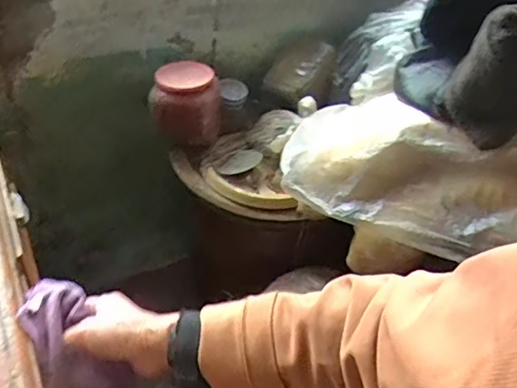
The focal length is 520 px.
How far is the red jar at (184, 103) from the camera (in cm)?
109.0
